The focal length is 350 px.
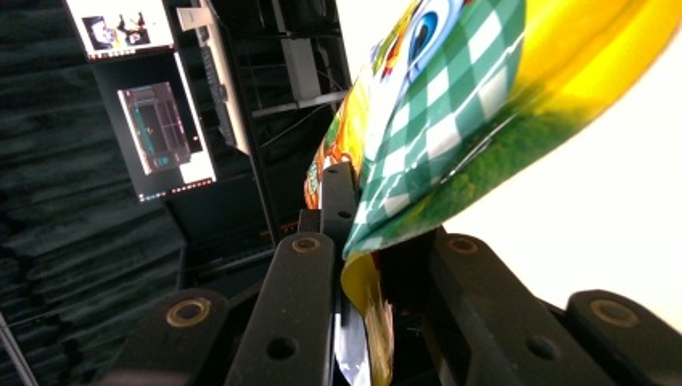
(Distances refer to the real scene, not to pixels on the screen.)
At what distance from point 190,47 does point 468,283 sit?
1.761 metres

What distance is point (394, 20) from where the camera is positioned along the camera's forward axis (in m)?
0.432

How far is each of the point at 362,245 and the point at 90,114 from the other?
2127mm

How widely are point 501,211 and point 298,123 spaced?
169.0 centimetres

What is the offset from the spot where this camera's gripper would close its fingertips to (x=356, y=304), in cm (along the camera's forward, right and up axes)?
(-3.4, -0.6, -2.3)

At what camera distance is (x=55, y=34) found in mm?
1622

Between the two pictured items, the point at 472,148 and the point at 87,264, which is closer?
the point at 472,148

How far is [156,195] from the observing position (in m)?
1.551

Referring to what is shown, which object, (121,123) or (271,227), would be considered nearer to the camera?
(271,227)

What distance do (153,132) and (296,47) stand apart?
723mm

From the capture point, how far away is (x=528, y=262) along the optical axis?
0.351m

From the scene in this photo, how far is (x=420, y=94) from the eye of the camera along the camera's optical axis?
2.48 inches

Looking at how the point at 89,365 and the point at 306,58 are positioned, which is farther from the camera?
the point at 89,365

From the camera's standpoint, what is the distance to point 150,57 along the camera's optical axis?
142.3cm

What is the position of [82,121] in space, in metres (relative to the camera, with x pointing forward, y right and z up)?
(1.735, -1.294, 0.360)

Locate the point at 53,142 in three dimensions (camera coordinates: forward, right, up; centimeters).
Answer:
(172.2, -142.8, 25.3)

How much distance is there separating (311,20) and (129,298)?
1.807 meters

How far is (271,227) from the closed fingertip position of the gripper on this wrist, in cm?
115.7

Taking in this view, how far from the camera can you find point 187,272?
1601mm

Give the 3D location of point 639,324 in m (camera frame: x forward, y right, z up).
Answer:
(0.057, 0.049, -0.022)

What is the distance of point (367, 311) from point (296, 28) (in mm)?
1381

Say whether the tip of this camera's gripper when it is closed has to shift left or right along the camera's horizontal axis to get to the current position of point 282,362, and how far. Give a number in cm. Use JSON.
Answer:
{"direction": "left", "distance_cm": 1.8}

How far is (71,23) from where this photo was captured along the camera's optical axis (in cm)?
131.5

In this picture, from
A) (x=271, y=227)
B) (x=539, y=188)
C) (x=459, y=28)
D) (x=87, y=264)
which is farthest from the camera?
(x=87, y=264)

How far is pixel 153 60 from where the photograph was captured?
142.9cm

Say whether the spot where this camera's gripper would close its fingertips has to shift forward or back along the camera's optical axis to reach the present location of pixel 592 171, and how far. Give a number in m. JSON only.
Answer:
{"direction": "forward", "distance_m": 0.153}

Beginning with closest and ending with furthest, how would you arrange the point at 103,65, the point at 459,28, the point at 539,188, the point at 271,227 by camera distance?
the point at 459,28 < the point at 539,188 < the point at 271,227 < the point at 103,65
